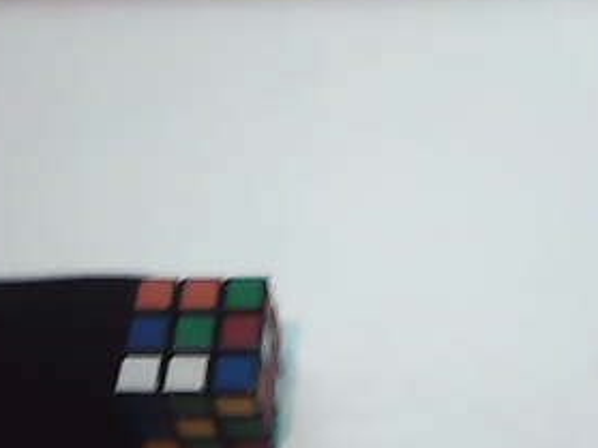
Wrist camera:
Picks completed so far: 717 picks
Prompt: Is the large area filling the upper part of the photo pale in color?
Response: Yes

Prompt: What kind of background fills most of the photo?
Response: A plain white surface

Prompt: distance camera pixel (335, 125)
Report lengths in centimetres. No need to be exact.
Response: 56

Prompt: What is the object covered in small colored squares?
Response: A Rubik's cube

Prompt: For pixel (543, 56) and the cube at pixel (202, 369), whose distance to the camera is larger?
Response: pixel (543, 56)

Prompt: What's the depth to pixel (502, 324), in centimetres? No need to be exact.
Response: 46

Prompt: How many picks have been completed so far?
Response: 717 picks

